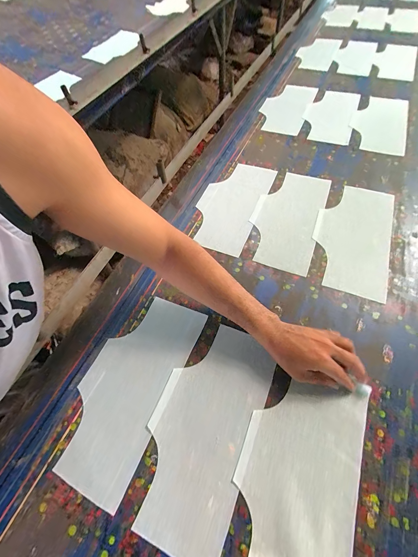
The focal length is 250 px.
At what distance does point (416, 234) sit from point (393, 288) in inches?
7.02

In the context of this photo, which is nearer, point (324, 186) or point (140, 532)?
point (140, 532)

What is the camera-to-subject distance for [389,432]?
1.261ft

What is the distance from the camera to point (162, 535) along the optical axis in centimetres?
34.0

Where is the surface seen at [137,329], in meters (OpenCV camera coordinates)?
(-0.143, 0.101, 0.494)

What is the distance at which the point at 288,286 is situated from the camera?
0.520m

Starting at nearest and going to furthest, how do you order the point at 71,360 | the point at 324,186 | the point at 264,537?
the point at 264,537
the point at 71,360
the point at 324,186

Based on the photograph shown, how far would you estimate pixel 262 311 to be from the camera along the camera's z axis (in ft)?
1.400

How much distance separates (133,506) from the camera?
35.6cm

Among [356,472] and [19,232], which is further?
[356,472]

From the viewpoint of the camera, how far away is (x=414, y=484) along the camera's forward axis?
0.352 metres

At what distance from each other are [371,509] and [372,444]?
3.09 inches

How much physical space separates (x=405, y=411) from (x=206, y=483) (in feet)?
1.081

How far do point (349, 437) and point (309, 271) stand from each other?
0.299 m

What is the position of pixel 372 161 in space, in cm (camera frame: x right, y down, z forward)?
(47.0, -33.7, 71.6)

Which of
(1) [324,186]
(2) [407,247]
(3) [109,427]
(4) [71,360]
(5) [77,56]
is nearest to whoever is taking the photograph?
(3) [109,427]

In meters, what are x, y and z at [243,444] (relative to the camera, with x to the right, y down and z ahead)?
(0.053, 0.258, 0.387)

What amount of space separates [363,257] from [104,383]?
1.901 ft

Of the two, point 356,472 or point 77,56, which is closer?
point 356,472

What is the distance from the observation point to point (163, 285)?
533mm

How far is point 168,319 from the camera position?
50.0 cm

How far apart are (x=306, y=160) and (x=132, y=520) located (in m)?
0.874

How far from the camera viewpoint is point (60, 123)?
0.223 m
